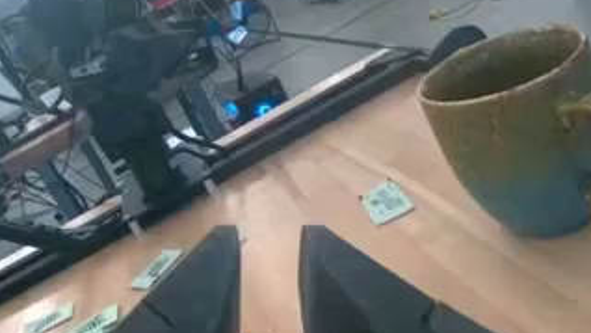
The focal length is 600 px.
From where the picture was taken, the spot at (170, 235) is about 68.5 cm away.
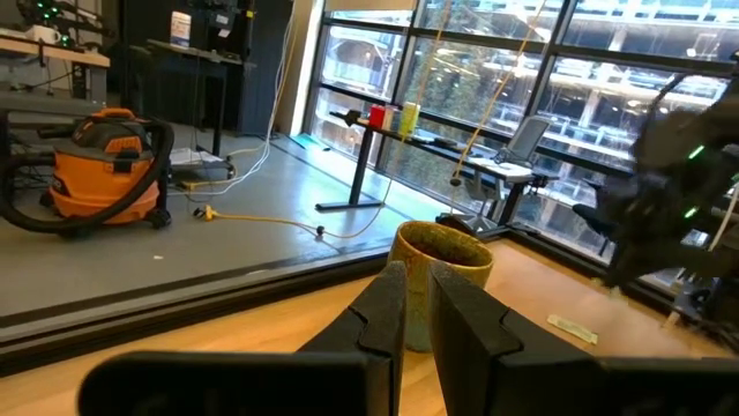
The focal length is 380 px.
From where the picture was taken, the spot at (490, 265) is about 35.0 cm away.
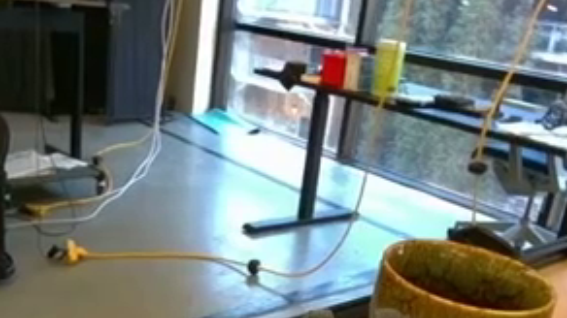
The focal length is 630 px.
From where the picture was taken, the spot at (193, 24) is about 533.4 cm away.
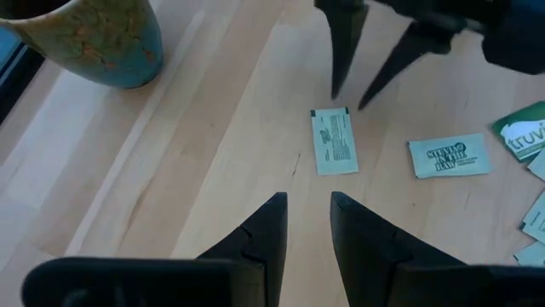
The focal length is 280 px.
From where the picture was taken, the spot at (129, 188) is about 25.6 cm away.
